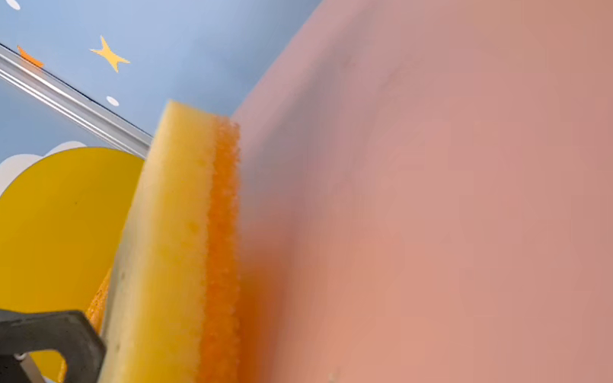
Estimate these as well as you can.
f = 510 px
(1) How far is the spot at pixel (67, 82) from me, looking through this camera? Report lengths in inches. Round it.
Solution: 27 inches
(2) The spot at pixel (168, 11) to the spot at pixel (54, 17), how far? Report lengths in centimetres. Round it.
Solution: 18 centimetres
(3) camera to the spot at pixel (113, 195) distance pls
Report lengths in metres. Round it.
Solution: 0.43 metres
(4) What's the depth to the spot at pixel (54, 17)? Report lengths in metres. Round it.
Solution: 0.54 metres
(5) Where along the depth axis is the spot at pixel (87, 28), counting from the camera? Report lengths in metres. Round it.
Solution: 0.53 metres
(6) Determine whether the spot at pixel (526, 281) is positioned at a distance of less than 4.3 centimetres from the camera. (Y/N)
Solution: N
